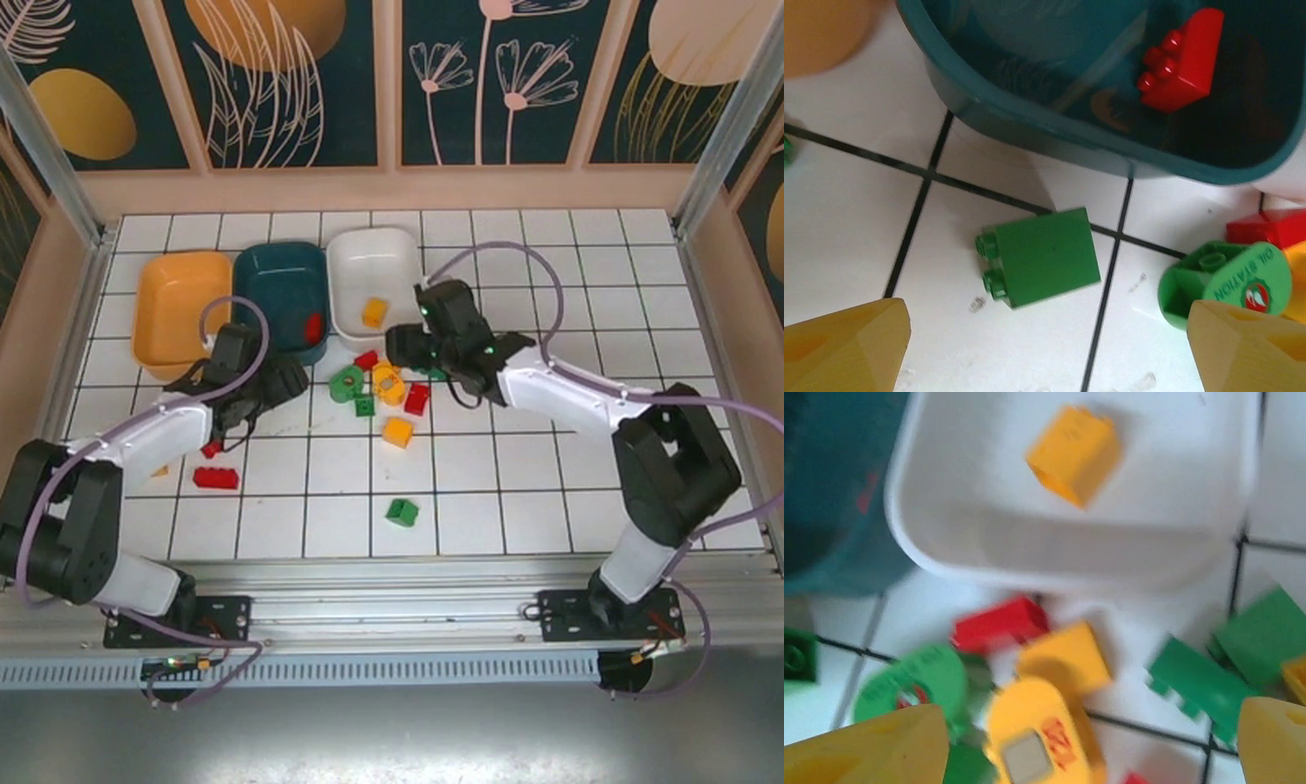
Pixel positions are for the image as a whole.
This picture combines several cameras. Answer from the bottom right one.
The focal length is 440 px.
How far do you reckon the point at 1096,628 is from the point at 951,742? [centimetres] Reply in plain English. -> The point at 1096,628 and the point at 951,742 sit about 9.0 cm from each other.
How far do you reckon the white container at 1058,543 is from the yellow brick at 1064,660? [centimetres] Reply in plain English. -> The white container at 1058,543 and the yellow brick at 1064,660 sit about 6.9 cm from each other.
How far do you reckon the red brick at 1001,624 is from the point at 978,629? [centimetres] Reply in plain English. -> The red brick at 1001,624 and the point at 978,629 sit about 1.2 cm from each other.
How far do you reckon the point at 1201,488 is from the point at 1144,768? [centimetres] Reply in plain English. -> The point at 1201,488 and the point at 1144,768 sit about 14.3 cm from each other.
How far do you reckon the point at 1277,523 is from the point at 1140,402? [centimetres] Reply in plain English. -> The point at 1277,523 and the point at 1140,402 sit about 10.8 cm from each other.
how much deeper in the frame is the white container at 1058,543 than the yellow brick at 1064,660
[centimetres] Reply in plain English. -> From the viewpoint, the white container at 1058,543 is farther than the yellow brick at 1064,660 by approximately 3.6 cm.
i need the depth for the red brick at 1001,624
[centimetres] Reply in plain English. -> The red brick at 1001,624 lies at roughly 21.2 cm from the camera.
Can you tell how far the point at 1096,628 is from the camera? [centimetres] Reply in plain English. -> The distance between the lens and the point at 1096,628 is 22.8 cm.
